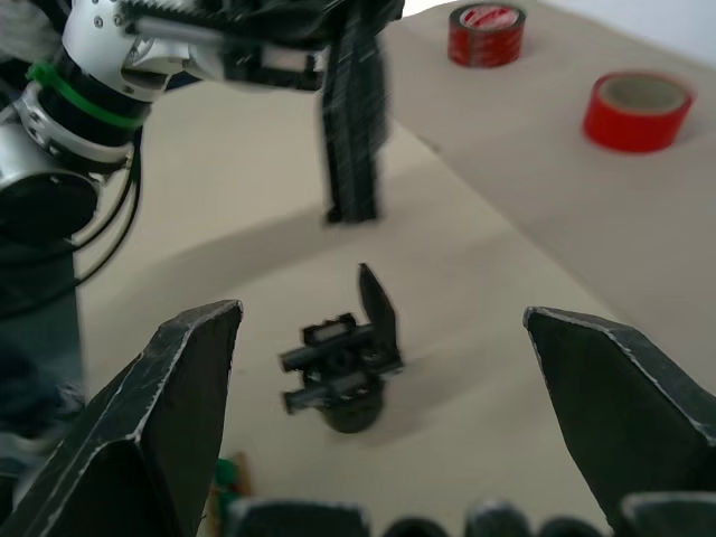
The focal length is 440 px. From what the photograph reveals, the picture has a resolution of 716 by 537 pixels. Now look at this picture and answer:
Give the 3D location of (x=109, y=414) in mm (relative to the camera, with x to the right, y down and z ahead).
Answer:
(-35, 21, 60)

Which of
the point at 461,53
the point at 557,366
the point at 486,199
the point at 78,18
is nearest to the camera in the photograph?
the point at 557,366

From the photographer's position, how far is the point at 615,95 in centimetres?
46.1

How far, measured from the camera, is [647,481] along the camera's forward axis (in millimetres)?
67

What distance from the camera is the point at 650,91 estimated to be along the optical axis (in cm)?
45.5

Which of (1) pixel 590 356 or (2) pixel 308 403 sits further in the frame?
(2) pixel 308 403

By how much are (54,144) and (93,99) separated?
41 mm

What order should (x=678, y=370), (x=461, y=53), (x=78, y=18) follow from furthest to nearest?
(x=461, y=53) → (x=78, y=18) → (x=678, y=370)

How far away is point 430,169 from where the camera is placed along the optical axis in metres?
0.466

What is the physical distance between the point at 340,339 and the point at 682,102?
42.1cm

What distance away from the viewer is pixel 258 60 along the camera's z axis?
18.3 centimetres

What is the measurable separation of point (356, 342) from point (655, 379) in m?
0.212

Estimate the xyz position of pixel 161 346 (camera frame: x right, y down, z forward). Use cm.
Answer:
(-3.2, 1.3, 7.1)

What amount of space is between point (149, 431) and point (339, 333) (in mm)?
215

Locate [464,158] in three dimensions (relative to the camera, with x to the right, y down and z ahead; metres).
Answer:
(0.112, -0.116, 0.474)

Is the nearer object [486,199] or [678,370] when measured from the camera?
[678,370]

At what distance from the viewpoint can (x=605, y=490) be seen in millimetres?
76

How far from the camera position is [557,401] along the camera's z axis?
0.306 ft

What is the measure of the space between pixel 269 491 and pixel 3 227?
9.40 inches

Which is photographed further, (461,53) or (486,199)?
(461,53)

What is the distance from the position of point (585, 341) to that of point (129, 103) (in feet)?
0.929

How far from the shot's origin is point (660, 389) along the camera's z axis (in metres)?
0.064

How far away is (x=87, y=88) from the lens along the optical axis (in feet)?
0.827
